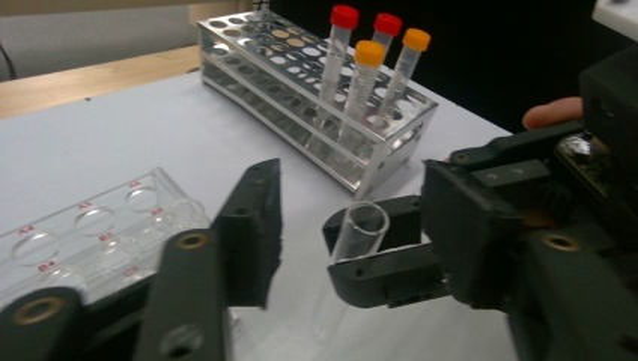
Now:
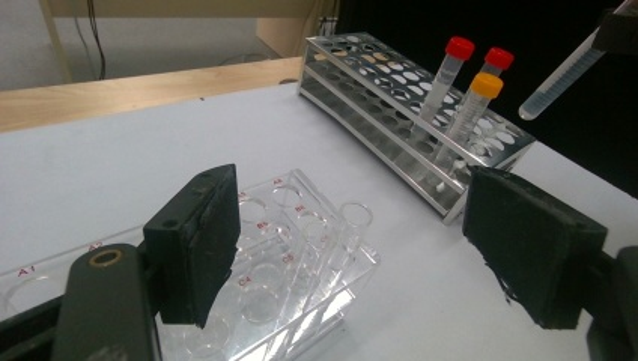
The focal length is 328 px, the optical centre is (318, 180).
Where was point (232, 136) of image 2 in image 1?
[122, 136]
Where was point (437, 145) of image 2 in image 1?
[339, 121]
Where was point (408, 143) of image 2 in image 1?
[312, 123]
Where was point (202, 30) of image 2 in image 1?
[129, 23]
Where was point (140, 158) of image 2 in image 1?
[2, 175]
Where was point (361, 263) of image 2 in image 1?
hidden
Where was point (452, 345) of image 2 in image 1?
[357, 326]
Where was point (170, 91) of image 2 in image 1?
[54, 93]
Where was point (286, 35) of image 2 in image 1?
hidden
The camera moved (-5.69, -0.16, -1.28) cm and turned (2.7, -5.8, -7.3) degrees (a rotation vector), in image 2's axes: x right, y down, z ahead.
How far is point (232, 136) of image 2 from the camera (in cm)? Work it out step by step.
Same point in image 1: (122, 136)
Lens distortion: small
Corrected for the turn = (122, 136) rotated by (-2.7, 5.8, 7.3) degrees = (171, 132)
Shift in x = 171 − 232 = -61 px
Pixels from centre = 171 − 318 = -147 px
Depth = (focal length × move right − pixels from centre × move ahead) / shift = (328 × (-5.69) − (-147) × (-1.28)) / (-61) = (-1866.32 − 188.16) / (-61) = -2054.48 / (-61) = 33.7 cm
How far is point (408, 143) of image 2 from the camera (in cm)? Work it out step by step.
Same point in image 1: (312, 123)
Lens distortion: small
Corrected for the turn = (312, 123) rotated by (-2.7, 5.8, 7.3) degrees = (351, 140)
Shift in x = 351 − 408 = -57 px
Pixels from centre = 351 − 318 = 33 px
Depth = (focal length × move right − pixels from centre × move ahead) / shift = (328 × (-5.69) − 33 × (-1.28)) / (-57) = (-1866.32 − (-42.24)) / (-57) = -1824.08 / (-57) = 32.0 cm
